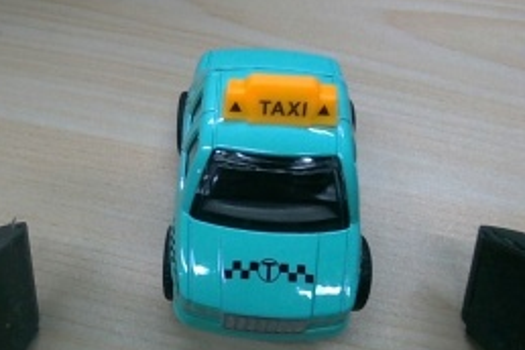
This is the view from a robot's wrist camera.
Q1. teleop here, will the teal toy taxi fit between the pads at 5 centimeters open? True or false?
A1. true

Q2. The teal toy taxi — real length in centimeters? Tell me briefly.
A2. 6.1 centimeters.

